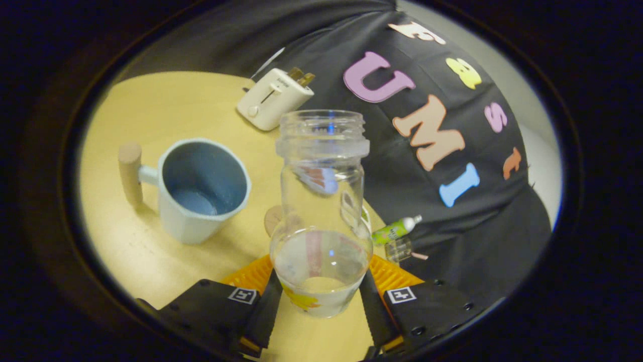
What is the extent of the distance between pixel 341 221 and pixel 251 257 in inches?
6.06

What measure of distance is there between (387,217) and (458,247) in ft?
1.851

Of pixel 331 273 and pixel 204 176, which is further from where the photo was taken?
pixel 204 176

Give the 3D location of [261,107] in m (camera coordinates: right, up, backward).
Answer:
(-0.150, 0.214, -0.324)

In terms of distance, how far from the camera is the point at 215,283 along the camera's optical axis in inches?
2.50

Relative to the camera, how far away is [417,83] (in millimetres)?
563

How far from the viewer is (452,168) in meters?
0.698

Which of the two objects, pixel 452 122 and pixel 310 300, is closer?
pixel 310 300

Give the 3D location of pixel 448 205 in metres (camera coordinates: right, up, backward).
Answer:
(0.718, -0.125, -0.766)

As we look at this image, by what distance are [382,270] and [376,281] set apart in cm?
1.4

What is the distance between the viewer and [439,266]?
702mm

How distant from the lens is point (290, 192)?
0.078m

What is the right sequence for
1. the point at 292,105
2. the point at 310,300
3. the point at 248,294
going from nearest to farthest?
the point at 248,294, the point at 310,300, the point at 292,105

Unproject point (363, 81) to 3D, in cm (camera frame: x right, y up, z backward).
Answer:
(18.5, 59.4, -63.4)

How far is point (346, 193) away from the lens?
0.077 metres

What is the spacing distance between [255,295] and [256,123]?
0.399 m

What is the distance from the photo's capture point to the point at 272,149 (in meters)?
0.371

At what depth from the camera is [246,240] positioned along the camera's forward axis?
18.0cm

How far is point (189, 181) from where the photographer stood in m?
0.144

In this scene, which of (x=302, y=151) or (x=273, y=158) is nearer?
(x=302, y=151)

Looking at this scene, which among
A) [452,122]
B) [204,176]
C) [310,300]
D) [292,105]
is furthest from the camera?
[452,122]

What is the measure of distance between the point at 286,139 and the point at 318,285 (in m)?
0.090

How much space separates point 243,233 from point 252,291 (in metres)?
0.134
